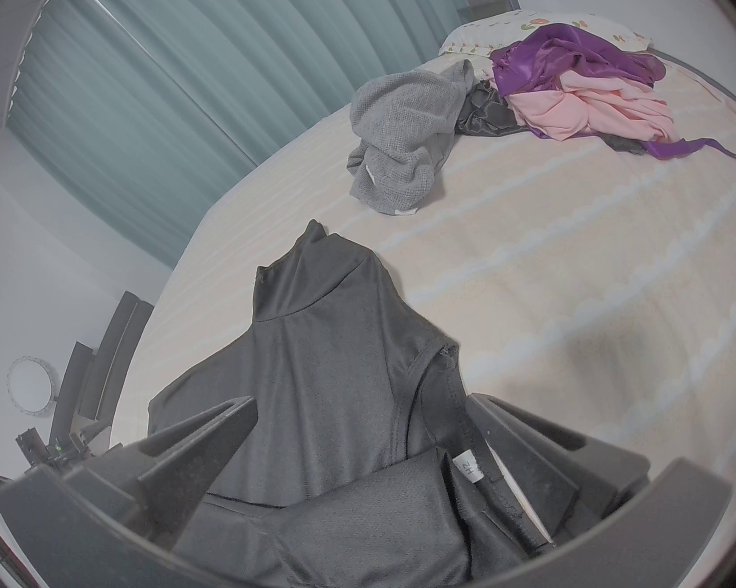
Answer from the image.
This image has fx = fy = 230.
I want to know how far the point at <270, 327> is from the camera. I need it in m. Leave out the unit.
0.275

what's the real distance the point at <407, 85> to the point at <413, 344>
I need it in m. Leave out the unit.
0.325

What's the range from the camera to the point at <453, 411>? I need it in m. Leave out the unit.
0.139

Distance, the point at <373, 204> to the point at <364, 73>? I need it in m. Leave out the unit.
1.270

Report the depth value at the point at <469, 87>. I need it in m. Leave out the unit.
0.266

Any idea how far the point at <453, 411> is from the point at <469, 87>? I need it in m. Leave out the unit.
0.428

